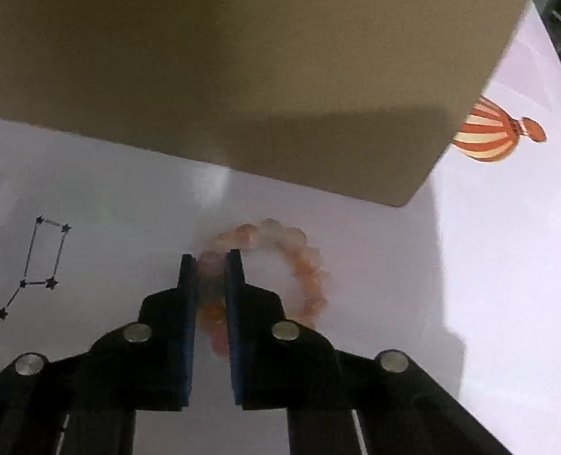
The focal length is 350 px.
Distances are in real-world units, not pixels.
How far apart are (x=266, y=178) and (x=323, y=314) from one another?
0.064 metres

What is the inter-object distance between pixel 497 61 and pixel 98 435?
0.125m

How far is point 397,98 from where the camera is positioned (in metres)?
0.098

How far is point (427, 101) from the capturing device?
9.6cm

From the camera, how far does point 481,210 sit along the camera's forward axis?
0.526ft

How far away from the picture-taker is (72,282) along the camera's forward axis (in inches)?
4.91

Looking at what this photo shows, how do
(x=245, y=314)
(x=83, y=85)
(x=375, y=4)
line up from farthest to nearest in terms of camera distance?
(x=83, y=85) → (x=245, y=314) → (x=375, y=4)

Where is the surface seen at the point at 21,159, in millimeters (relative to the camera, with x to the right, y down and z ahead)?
(-133, -33, 145)

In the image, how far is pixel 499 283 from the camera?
0.476 feet

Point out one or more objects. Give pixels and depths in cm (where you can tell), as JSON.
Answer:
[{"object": "cardboard box", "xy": [211, 28], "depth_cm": 8.6}, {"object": "pale pink table", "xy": [499, 288], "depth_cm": 14.4}, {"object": "orange beaded bracelet", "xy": [303, 259]}]

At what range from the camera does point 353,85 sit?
0.097 metres

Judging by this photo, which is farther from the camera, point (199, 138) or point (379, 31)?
point (199, 138)

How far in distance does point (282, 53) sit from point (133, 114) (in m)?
0.073

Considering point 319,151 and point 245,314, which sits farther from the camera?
point 319,151

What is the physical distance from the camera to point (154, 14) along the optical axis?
0.083 metres

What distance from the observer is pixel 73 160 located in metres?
0.148

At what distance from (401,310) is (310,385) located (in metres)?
0.079

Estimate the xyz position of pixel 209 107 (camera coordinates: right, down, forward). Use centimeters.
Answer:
(-2.5, -4.3, 11.9)
